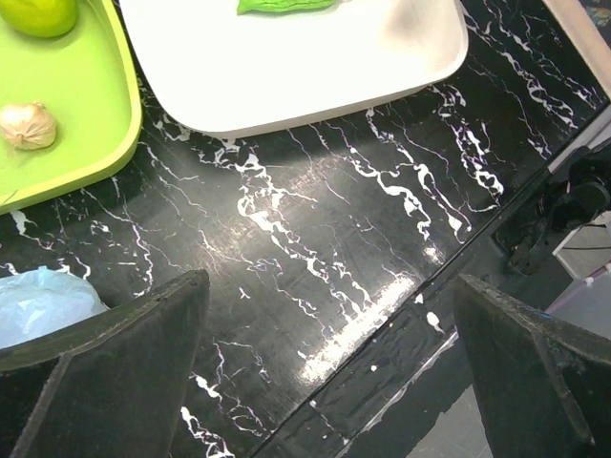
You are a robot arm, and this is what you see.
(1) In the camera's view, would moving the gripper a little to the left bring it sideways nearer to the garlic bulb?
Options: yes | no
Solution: yes
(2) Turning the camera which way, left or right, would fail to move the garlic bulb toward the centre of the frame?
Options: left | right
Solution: right
